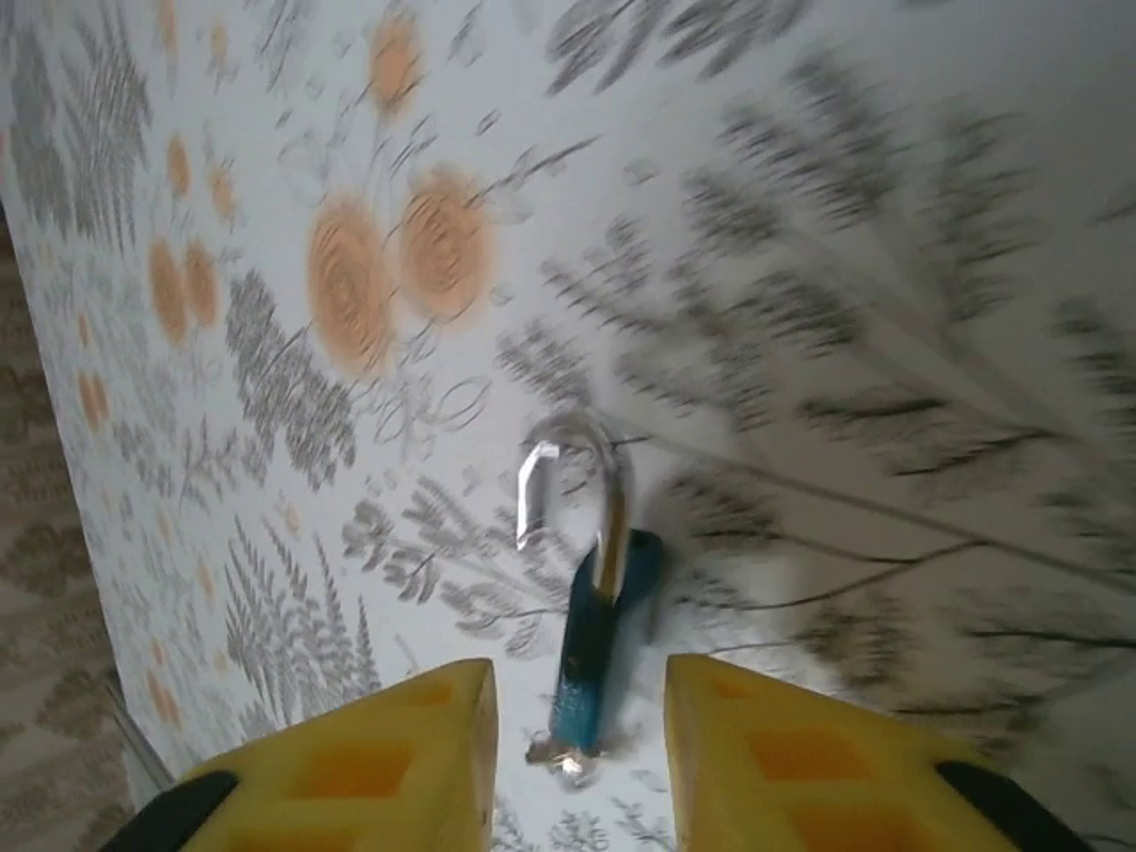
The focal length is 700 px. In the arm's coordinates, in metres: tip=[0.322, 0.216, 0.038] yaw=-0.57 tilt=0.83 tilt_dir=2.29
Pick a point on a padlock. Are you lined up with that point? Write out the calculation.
Padlock: pixel (604, 639)
Where the gripper would land if it went straight down: (695, 622)
Offset right in the picture ≈ -0.013 m
Offset up in the picture ≈ -0.005 m
Picture right, in the arm's axes = (cos(yaw), sin(yaw)) = (cos(-0.57), sin(-0.57)) = (0.842, -0.540)
Picture up, in the arm's axes = (-sin(yaw), cos(yaw)) = (0.540, 0.842)
Move = offset right × picture right + offset up × picture up = -0.013 × (0.842, -0.540) + (-0.005) × (0.540, 0.842) = (-0.014, 0.003) m
New position = tip + move = (0.322, 0.216) + (-0.014, 0.003) = (0.308, 0.219) m
Length of the move = √((-0.014)² + 0.003²) = 0.014 m
Lined up (within 0.02 m)? 0.014 < 0.02, so yes
